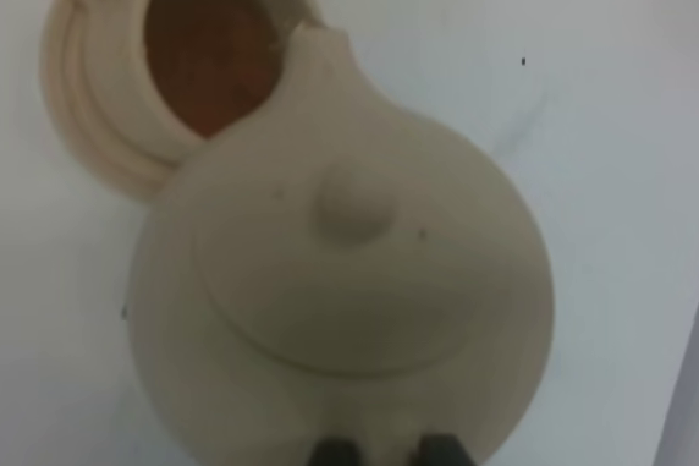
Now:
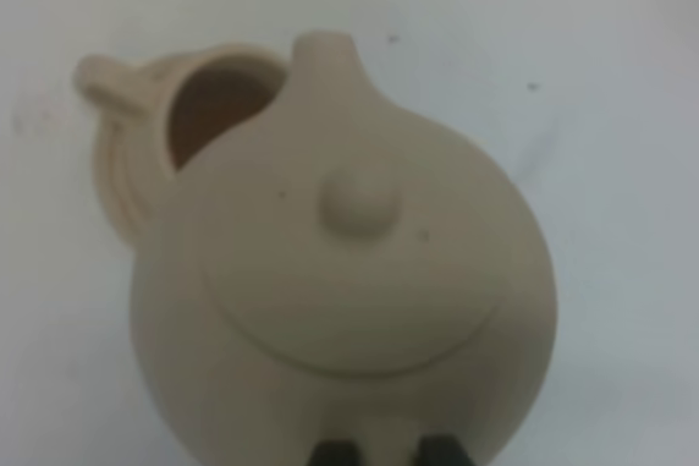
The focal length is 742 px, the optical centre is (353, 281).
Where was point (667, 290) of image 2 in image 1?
[610, 297]
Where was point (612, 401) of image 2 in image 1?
[541, 400]
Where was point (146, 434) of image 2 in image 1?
[58, 371]
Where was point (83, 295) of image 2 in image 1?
[9, 199]
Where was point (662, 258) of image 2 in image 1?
[611, 264]
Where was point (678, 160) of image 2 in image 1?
[643, 169]
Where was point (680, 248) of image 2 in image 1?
[628, 257]
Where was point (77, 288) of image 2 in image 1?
[3, 189]
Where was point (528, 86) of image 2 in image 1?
[520, 62]
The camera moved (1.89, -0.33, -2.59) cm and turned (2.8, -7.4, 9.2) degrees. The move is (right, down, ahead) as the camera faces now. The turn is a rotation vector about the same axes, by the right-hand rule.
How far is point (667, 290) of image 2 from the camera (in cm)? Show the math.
In image 1: (610, 297)
Lens distortion: small
Without the rotation = (610, 297) rotated by (-2.8, 7.4, -9.2) degrees = (725, 283)
Shift in x = 725 − 667 = 58 px
Pixels from centre = 725 − 353 = 372 px
Depth = (focal length × move right − pixels from centre × move ahead) ÷ shift = (742 × 1.89 − 372 × (-2.59)) ÷ 58 = (1402.38 − (-963.48)) ÷ 58 = 2365.86 ÷ 58 = 40.8 cm
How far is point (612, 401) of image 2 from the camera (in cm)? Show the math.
In image 1: (541, 400)
Lens distortion: small
Without the rotation = (541, 400) rotated by (-2.8, 7.4, -9.2) degrees = (670, 402)
Shift in x = 670 − 612 = 58 px
Pixels from centre = 670 − 353 = 317 px
Depth = (focal length × move right − pixels from centre × move ahead) ÷ shift = (742 × 1.89 − 317 × (-2.59)) ÷ 58 = (1402.38 − (-821.03)) ÷ 58 = 2223.41 ÷ 58 = 38.3 cm
